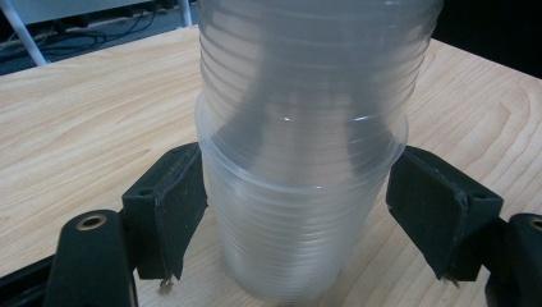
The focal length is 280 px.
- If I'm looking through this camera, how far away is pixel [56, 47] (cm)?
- 152 cm
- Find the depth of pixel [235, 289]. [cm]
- 15 cm
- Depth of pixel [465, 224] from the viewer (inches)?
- 3 in
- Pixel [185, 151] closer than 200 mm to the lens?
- Yes
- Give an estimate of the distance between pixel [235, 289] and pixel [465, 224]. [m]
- 0.12 m
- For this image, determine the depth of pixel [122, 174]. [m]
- 0.20 m
